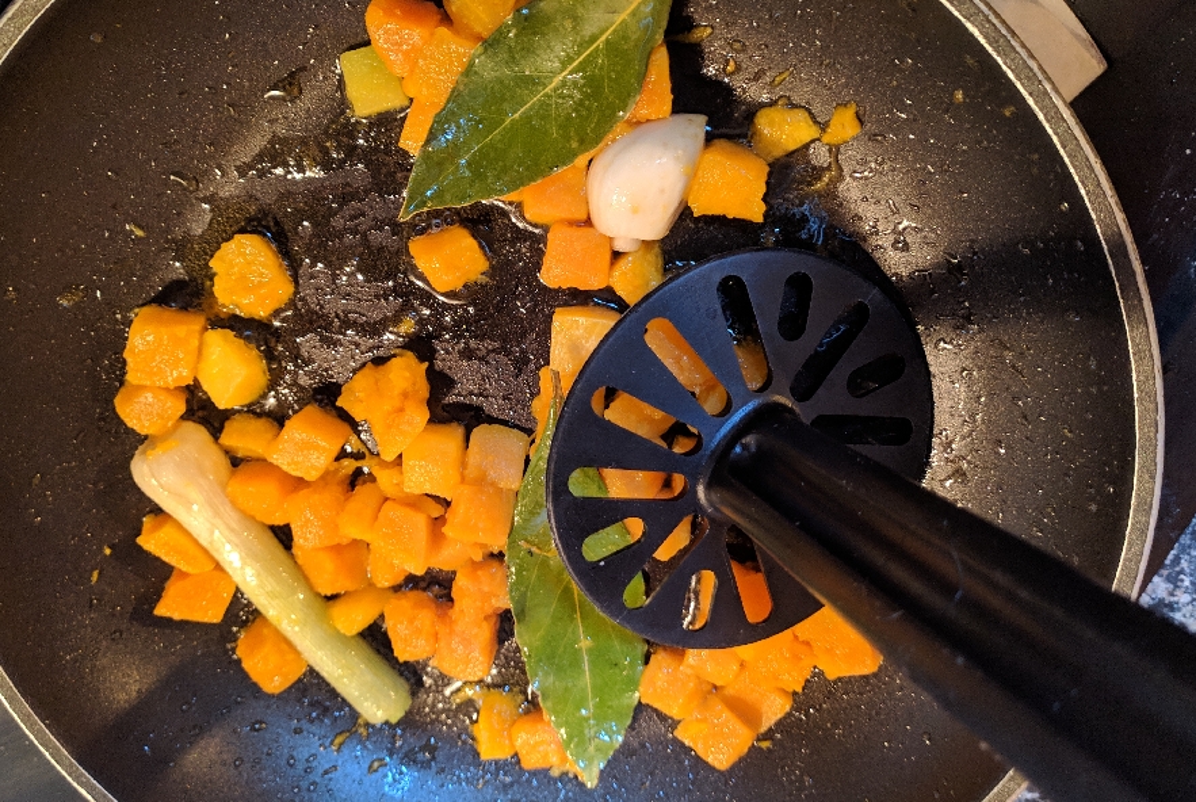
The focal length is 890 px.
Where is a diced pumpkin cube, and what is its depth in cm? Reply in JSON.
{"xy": [390, 400], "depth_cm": 20.4}
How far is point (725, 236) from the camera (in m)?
0.21
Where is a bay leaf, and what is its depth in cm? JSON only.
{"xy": [566, 633], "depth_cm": 20.1}
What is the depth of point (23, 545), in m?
0.21
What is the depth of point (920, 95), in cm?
19.5
